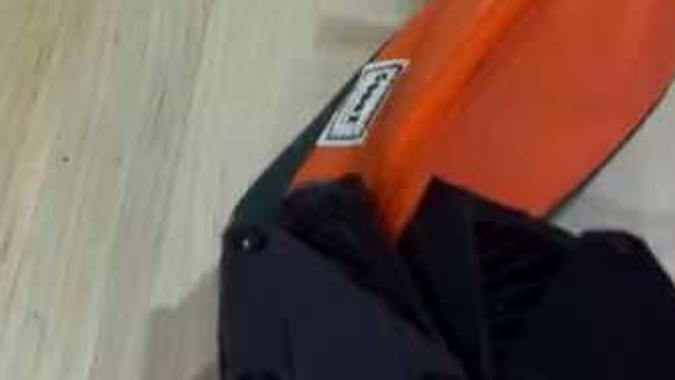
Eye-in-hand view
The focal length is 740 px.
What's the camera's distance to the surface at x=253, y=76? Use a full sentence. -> The estimated depth of the surface at x=253, y=76 from the camera is 289 millimetres.
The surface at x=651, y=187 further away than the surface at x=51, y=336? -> Yes.
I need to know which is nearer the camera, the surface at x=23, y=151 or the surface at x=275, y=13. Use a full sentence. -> In the comparison between the surface at x=23, y=151 and the surface at x=275, y=13, the closer to the camera is the surface at x=23, y=151.
